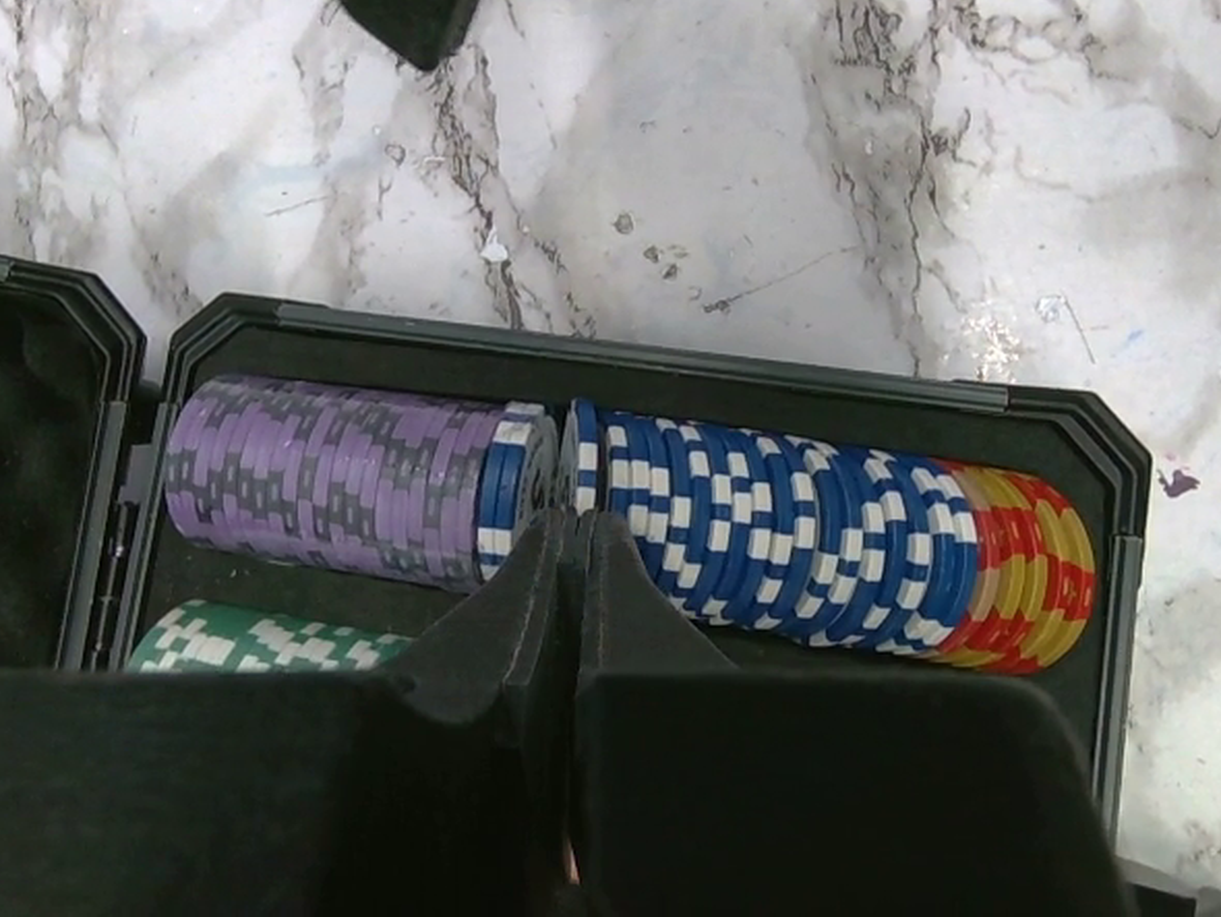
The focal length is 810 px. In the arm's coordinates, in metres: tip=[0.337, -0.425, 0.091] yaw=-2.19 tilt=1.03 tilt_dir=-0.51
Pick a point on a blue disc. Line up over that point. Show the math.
Blue disc: at (770, 617)
Where the gripper would land: (641, 539)
Error right in the image ≈ 0.035 m
Error up in the image ≈ -0.016 m
Image right, in the arm's axes = (cos(yaw), sin(yaw)) = (cos(-2.19), sin(-2.19)) = (-0.580, -0.814)
Image up, in the arm's axes = (-sin(yaw), cos(yaw)) = (0.814, -0.580)
Move = error right × image right + error up × image up = 0.035 × (-0.580, -0.814) + (-0.016) × (0.814, -0.580) = (-0.033, -0.019) m
New position = tip + move = (0.337, -0.425) + (-0.033, -0.019) = (0.304, -0.444) m
Length of the move = √((-0.033)² + (-0.019)²) = 0.038 m
Lined up before the move (within 0.02 m)? 0.038 ≥ 0.02, so no
